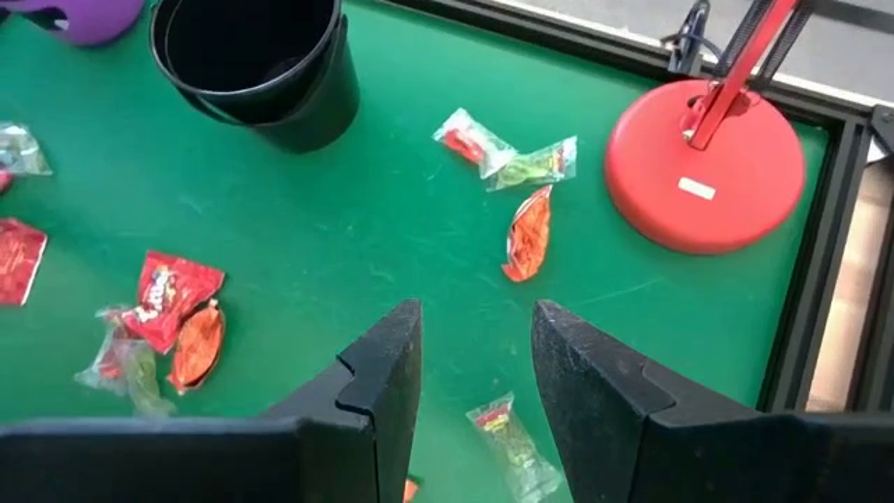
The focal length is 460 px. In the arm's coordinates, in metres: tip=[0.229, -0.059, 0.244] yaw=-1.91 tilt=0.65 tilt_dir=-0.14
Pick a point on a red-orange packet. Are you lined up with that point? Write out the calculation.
Red-orange packet: pixel (528, 231)
Going straight down, the gripper lands at: (509, 361)
Gap right in the image: about 0.019 m
Gap up in the image: about 0.099 m
Image right, in the arm's axes = (cos(yaw), sin(yaw)) = (cos(-1.91), sin(-1.91)) = (-0.333, -0.943)
Image up, in the arm's axes = (-sin(yaw), cos(yaw)) = (0.943, -0.333)
Move = gap right * image right + gap up * image up = 0.019 * (-0.333, -0.943) + 0.099 * (0.943, -0.333) = (0.087, -0.051) m
New position = tip + move = (0.229, -0.059) + (0.087, -0.051) = (0.316, -0.110) m
Distance to move = sqrt(0.087^2 + (-0.051)^2) = 0.101 m
Lined up (within 0.02 m)? 0.101 >= 0.02, so no
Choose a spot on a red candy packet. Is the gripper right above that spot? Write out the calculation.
Red candy packet: pixel (178, 281)
Going straight down, the gripper lands at: (509, 361)
Gap right in the image: about -0.279 m
Gap up in the image: about 0.067 m
Image right, in the arm's axes = (cos(yaw), sin(yaw)) = (cos(-1.91), sin(-1.91)) = (-0.333, -0.943)
Image up, in the arm's axes = (-sin(yaw), cos(yaw)) = (0.943, -0.333)
Move = gap right * image right + gap up * image up = -0.279 * (-0.333, -0.943) + 0.067 * (0.943, -0.333) = (0.156, 0.241) m
New position = tip + move = (0.229, -0.059) + (0.156, 0.241) = (0.385, 0.182) m
Distance to move = sqrt(0.156^2 + 0.241^2) = 0.287 m
Lined up (within 0.02 m)? 0.287 >= 0.02, so no
